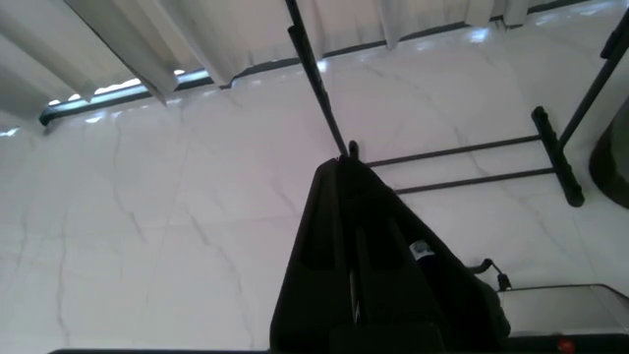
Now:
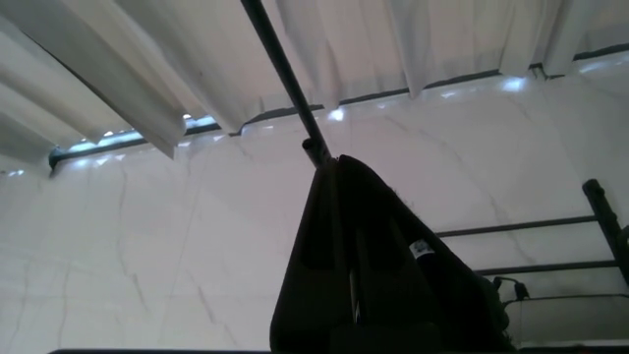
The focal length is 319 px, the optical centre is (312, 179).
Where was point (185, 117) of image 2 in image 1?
[176, 73]
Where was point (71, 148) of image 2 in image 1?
[62, 107]
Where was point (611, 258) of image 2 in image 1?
[550, 166]
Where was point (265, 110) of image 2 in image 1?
[254, 64]
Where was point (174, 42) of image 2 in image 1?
out of view
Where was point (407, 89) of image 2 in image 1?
[384, 42]
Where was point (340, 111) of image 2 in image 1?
[323, 63]
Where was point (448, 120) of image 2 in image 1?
[420, 67]
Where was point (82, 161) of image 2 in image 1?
[74, 119]
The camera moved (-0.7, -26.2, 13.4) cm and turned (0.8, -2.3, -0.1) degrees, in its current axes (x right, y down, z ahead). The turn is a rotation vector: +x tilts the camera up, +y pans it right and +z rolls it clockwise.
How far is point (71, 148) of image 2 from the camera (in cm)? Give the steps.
Match in image 1: (62, 107)
Lens distortion: small
Corrected for the turn = (62, 107) rotated by (-0.8, 2.3, 0.1) degrees = (83, 113)
Shift in y = 113 - 148 = -35 px
Pixels from centre = 113 - 179 = -66 px
Depth = (focal length × move down - pixels from centre × move ahead) / shift = (319 × (-26.2) - (-66) × 13.4) / (-35) = (-8357.8 - (-884.4)) / (-35) = -7473.4 / (-35) = 213.5 cm
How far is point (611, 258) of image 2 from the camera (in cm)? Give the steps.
Match in image 1: (550, 166)
Lens distortion: small
Corrected for the turn = (550, 166) rotated by (-0.8, 2.3, 0.1) degrees = (570, 171)
Shift in y = 171 - 258 = -87 px
Pixels from centre = 171 - 179 = -8 px
Depth = (focal length × move down - pixels from centre × move ahead) / shift = (319 × (-26.2) - (-8) × 13.4) / (-87) = (-8357.8 - (-107.2)) / (-87) = -8250.6 / (-87) = 94.8 cm
